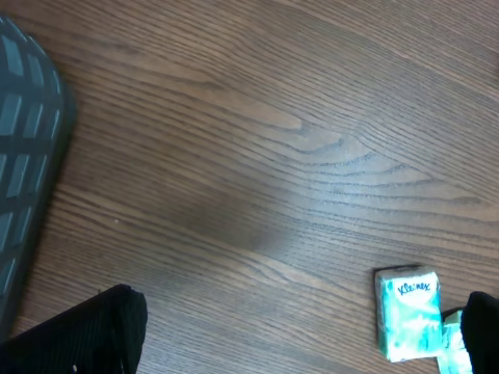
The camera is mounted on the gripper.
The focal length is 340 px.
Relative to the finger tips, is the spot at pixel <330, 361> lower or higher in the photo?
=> lower
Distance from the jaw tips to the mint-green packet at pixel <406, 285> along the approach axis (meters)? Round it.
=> 0.15
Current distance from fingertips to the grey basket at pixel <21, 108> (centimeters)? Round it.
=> 19
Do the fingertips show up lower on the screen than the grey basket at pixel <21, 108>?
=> yes
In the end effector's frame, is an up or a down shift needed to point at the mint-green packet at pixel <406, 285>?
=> down
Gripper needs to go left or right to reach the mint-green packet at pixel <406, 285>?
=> right
